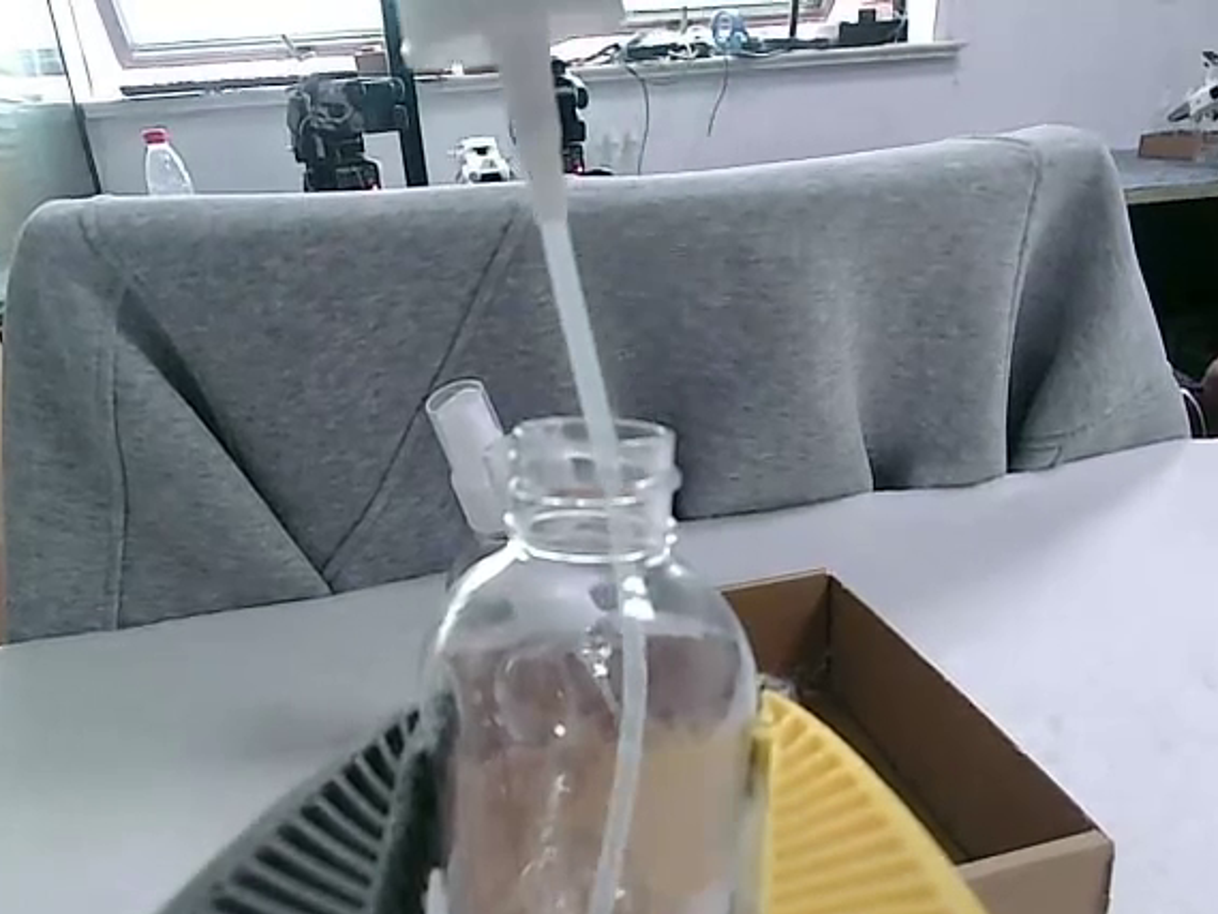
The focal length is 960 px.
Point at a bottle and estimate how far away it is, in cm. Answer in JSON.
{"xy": [527, 658], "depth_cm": 10.1}
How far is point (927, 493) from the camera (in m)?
0.519
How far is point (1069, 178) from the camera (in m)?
0.409
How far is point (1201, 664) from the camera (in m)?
0.372
